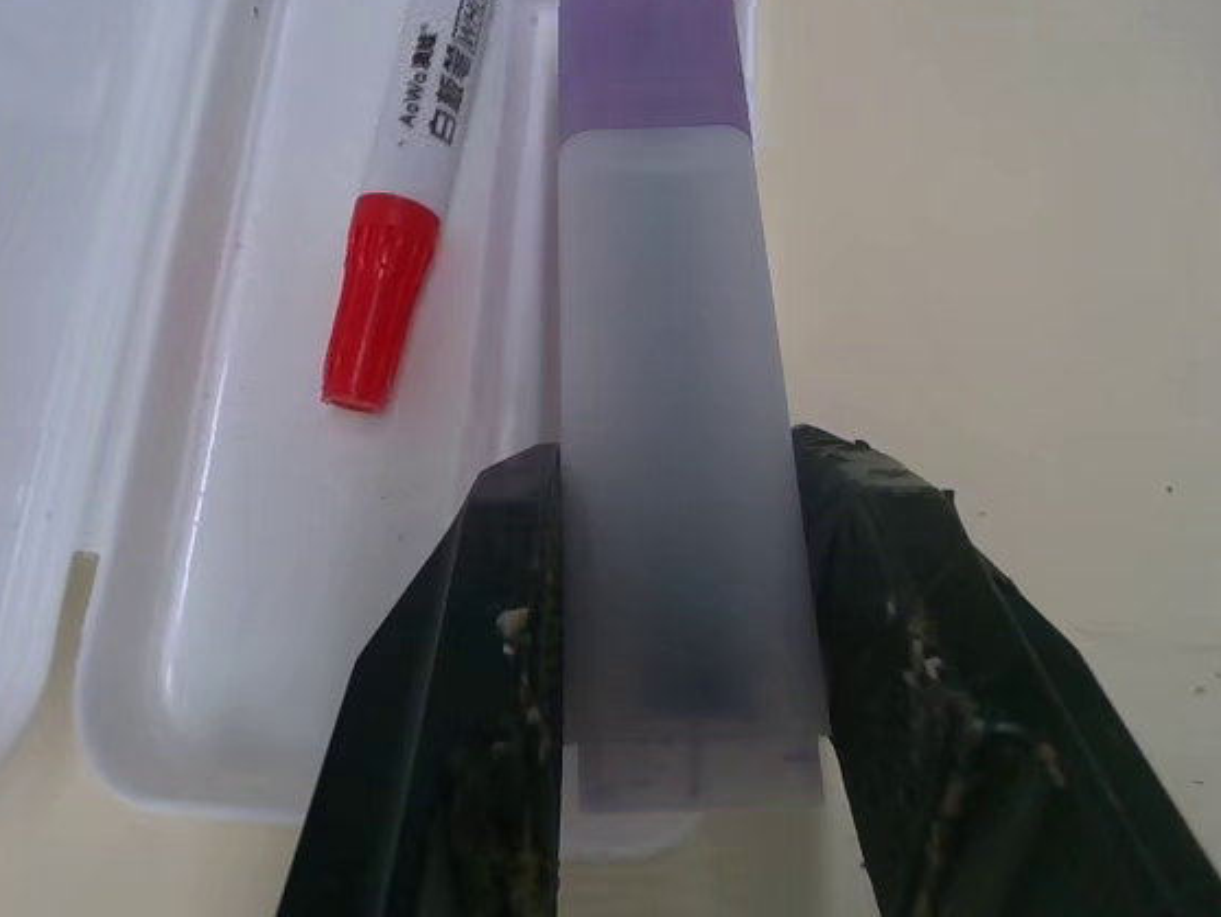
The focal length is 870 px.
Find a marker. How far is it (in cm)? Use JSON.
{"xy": [421, 128], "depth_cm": 13.0}
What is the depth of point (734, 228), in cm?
10.3
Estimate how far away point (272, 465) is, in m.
0.133
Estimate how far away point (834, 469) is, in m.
0.082
